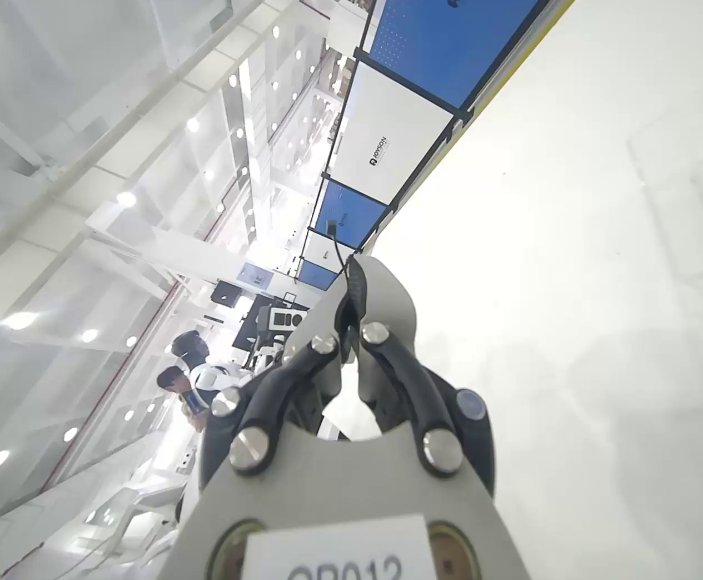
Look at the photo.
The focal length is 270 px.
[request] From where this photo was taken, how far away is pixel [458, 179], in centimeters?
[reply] approximately 41.7 centimeters
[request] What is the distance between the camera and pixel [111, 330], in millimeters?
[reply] approximately 6302 millimeters
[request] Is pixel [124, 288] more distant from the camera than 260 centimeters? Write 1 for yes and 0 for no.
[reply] 1
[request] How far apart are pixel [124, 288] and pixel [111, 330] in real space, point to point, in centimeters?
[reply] approximately 107.6 centimeters
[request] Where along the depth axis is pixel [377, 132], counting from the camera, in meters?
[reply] approximately 2.452 meters
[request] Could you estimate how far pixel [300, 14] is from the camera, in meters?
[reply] approximately 7.093 meters
